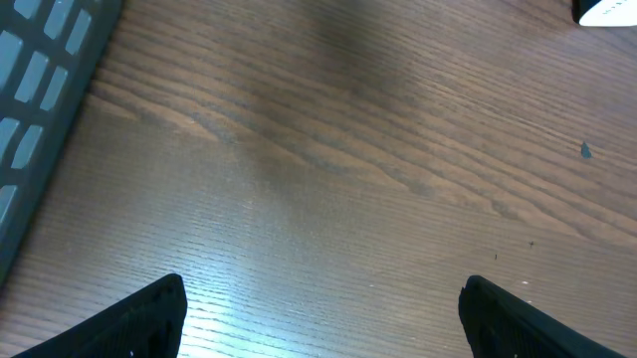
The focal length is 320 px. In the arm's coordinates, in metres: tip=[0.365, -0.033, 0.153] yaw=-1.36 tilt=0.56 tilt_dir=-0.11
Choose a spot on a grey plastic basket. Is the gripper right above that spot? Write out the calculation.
Grey plastic basket: pixel (54, 30)
Going straight down, the gripper lands at: (279, 236)
Error right in the picture ≈ -0.124 m
Error up in the picture ≈ 0.114 m
Picture right, in the arm's axes = (cos(yaw), sin(yaw)) = (cos(-1.36), sin(-1.36)) = (0.209, -0.978)
Picture up, in the arm's axes = (-sin(yaw), cos(yaw)) = (0.978, 0.209)
Move = error right · picture right + error up · picture up = -0.124 · (0.209, -0.978) + 0.114 · (0.978, 0.209) = (0.086, 0.145) m
Goal = tip + move = (0.365, -0.033) + (0.086, 0.145) = (0.451, 0.112) m
Distance to move = √(0.086² + 0.145²) = 0.169 m
Lined up (within 0.02 m)? 0.169 ≥ 0.02, so no
